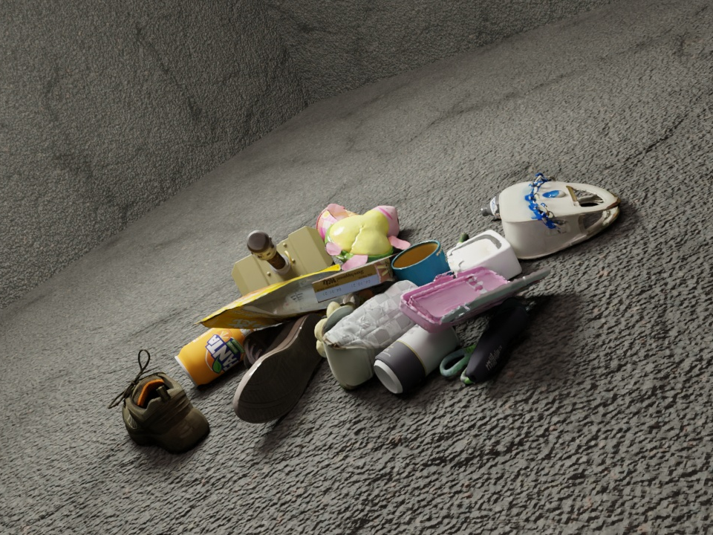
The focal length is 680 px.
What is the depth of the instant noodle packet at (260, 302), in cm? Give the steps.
Edge pixels: (209, 314), (337, 272)
True span parallel to the image plane ~ 23.0 cm
Apparent span = sqrt((337 - 209)**2 + (314 - 272)**2) = 135 px
Depth = focal length * true span / apparent span = 680 * 23.0 / 135 = 115.9 cm
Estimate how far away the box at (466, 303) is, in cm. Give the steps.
Edge pixels: (424, 329), (547, 268)
True span parallel to the image plane ~ 19.3 cm
Apparent span = sqrt((547 - 424)**2 + (329 - 268)**2) = 137 px
Depth = focal length * true span / apparent span = 680 * 19.3 / 137 = 95.8 cm
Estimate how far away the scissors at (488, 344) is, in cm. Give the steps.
Edge pixels: (448, 377), (530, 302)
True span parallel to the image plane ~ 15.4 cm
Apparent span = sqrt((530 - 448)**2 + (377 - 302)**2) = 111 px
Depth = focal length * true span / apparent span = 680 * 15.4 / 111 = 94.3 cm
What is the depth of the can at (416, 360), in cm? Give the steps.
Edge pixels: (382, 384), (453, 328)
True span parallel to the image plane ~ 12.6 cm
Apparent span = sqrt((453 - 382)**2 + (384 - 328)**2) = 90 px
Depth = focal length * true span / apparent span = 680 * 12.6 / 90 = 95.2 cm
